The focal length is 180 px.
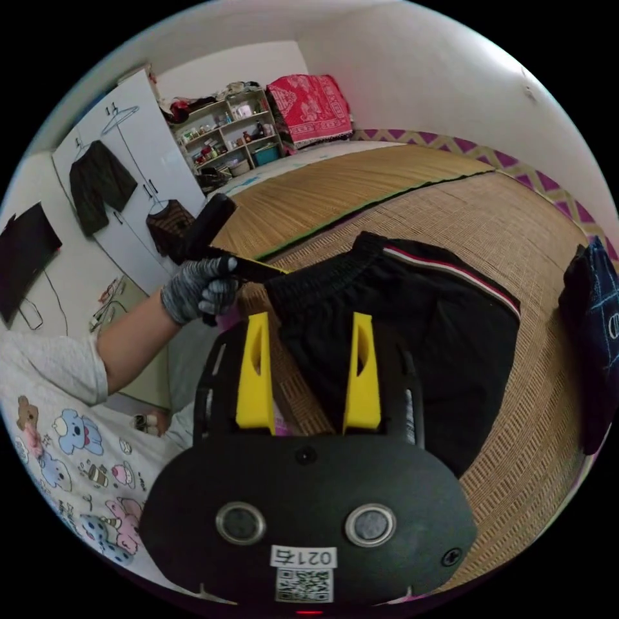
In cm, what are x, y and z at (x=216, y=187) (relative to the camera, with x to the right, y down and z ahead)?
(-99.0, -131.9, 148.9)

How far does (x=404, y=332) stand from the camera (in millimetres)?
207

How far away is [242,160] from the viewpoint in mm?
1672

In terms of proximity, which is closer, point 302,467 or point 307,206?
point 302,467

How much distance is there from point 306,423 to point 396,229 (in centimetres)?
43.6

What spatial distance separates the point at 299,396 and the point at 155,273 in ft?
8.03

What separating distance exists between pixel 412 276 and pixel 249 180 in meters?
1.55

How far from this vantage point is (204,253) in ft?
0.78

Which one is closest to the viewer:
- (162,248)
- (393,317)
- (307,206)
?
(393,317)

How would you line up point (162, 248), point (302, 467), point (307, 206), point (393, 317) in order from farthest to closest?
point (162, 248) > point (307, 206) > point (393, 317) > point (302, 467)

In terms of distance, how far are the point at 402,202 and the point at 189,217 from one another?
6.494 ft

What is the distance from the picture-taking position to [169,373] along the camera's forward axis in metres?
1.29

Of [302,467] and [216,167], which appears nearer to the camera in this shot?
[302,467]

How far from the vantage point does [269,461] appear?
1.65 inches

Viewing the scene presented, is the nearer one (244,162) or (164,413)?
(164,413)

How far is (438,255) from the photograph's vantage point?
236 millimetres

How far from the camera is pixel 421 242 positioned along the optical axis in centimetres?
25.4

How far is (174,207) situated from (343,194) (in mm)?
1821

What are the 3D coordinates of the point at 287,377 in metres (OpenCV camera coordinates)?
(-0.034, 0.089, 0.245)

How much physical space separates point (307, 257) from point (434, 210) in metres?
0.41

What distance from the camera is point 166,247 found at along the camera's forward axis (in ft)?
5.00

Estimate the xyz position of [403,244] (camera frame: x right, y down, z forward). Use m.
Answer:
(0.149, -0.112, 0.258)

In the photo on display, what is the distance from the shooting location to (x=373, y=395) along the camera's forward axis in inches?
2.64
